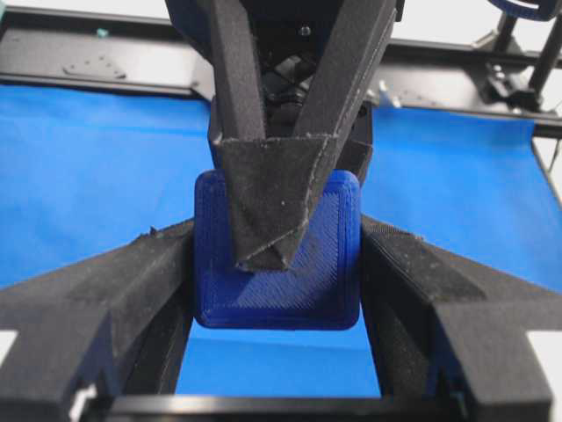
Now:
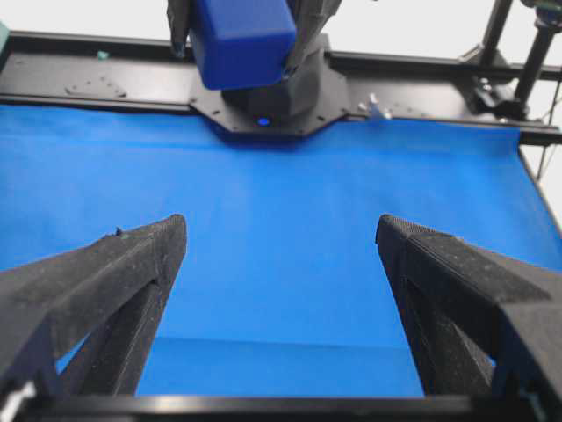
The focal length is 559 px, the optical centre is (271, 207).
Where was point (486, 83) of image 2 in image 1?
[499, 70]
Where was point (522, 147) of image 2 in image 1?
[535, 139]
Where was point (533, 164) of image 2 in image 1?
[545, 158]
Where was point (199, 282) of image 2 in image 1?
hidden
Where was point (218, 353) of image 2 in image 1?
[217, 354]
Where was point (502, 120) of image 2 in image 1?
[515, 110]
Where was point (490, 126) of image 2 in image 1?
[504, 117]
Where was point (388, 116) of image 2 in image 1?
[397, 104]
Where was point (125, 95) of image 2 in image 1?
[124, 76]
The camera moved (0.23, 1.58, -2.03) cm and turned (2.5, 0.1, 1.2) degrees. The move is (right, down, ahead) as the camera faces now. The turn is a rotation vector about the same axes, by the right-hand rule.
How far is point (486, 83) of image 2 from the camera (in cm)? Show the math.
Same point in image 1: (499, 70)
Lens distortion: small
With the camera's turn undone = (499, 70) rotated by (-2.5, -0.1, -1.2) degrees = (493, 91)
Shift in y = 91 − 83 = 8 px, too small to triangulate
Depth by eye ≈ 79.8 cm
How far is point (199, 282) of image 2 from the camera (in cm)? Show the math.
Same point in image 1: hidden, so can't triangulate
Depth by eye ≈ 50.6 cm
